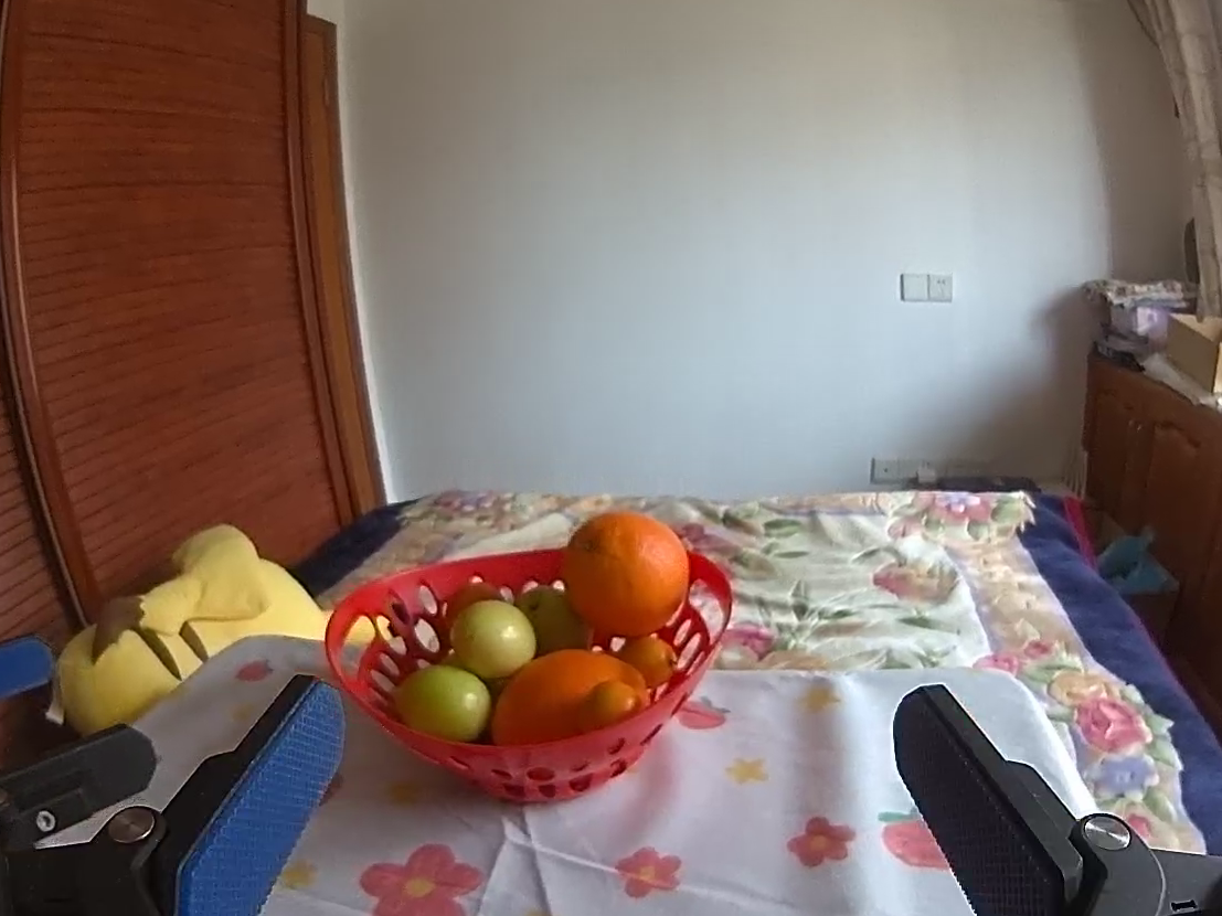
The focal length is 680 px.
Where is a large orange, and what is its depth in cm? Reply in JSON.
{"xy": [627, 572], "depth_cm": 41.0}
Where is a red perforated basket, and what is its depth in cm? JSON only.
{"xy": [554, 770], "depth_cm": 32.4}
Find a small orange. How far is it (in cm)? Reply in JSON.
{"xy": [646, 656], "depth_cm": 41.6}
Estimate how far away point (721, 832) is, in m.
0.342
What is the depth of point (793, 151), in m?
1.849
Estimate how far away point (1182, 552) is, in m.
1.293
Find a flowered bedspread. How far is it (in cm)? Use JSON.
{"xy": [915, 576], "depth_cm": 112.4}
